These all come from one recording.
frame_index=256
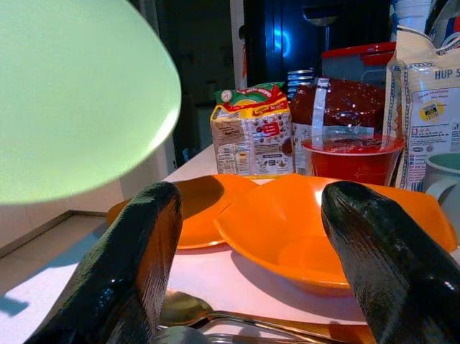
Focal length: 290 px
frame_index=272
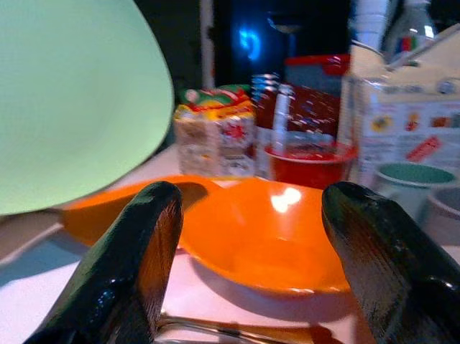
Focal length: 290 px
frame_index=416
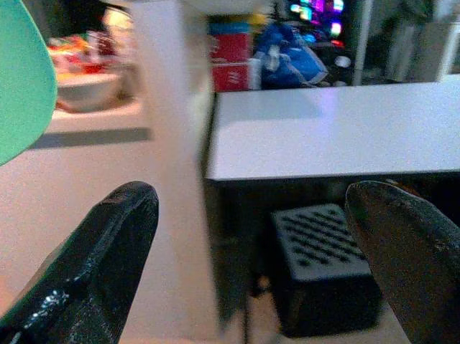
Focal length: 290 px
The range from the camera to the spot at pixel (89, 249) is 61 millimetres.
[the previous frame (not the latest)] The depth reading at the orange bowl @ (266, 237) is 326 millimetres.
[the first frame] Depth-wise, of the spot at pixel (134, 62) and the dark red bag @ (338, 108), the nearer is the spot at pixel (134, 62).
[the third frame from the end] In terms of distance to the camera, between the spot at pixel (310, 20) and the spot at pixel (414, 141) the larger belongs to the spot at pixel (310, 20).
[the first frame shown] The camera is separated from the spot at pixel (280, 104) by 510 millimetres.
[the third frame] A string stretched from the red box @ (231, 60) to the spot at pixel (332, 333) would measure 988 millimetres.
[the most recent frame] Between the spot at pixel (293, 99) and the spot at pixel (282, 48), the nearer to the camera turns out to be the spot at pixel (293, 99).
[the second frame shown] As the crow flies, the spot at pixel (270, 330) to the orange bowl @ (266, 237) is 118 millimetres.
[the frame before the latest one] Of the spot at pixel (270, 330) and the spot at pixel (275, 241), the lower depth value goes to the spot at pixel (270, 330).
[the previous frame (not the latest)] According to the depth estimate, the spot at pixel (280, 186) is 355 millimetres from the camera.
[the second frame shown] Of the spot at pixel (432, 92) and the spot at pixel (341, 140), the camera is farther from the spot at pixel (341, 140).
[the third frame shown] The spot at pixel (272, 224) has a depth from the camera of 1026 millimetres.
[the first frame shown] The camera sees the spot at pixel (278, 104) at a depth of 513 millimetres.
